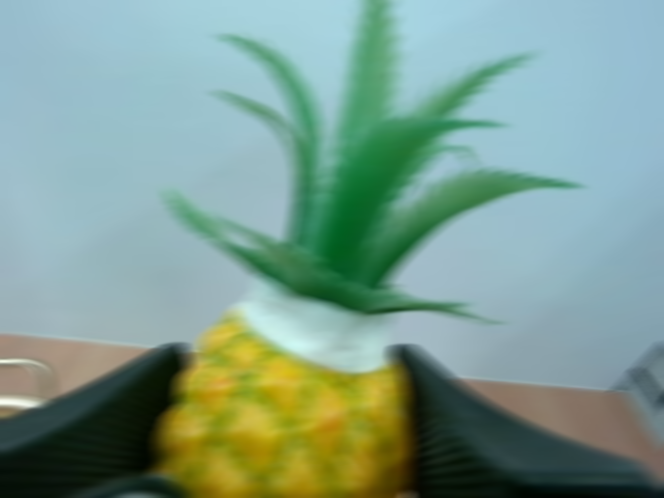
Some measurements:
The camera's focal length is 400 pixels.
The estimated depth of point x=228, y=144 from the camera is 325 millimeters.
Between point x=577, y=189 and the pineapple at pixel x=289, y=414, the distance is 350 millimeters.
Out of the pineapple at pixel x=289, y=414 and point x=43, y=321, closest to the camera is the pineapple at pixel x=289, y=414.
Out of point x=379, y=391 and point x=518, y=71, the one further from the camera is point x=518, y=71.
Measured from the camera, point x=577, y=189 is 341 millimeters away.
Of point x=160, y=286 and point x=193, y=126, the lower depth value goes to point x=193, y=126.
